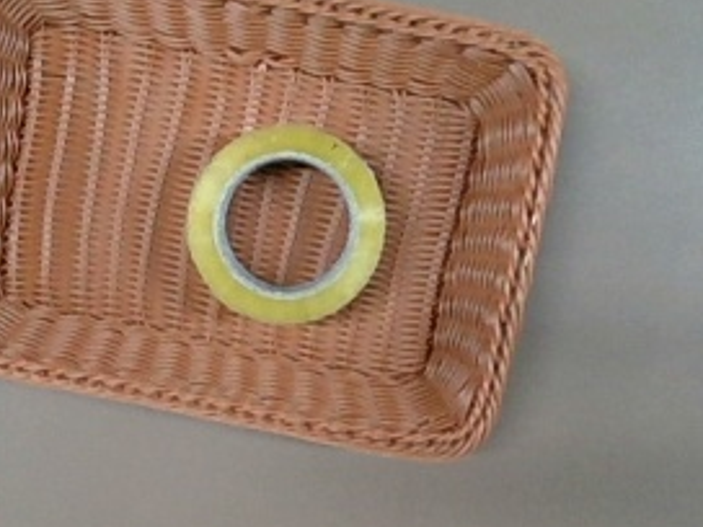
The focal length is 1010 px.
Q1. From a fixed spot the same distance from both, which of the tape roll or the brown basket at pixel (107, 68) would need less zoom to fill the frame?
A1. the brown basket

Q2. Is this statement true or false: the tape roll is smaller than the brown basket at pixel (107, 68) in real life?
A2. true

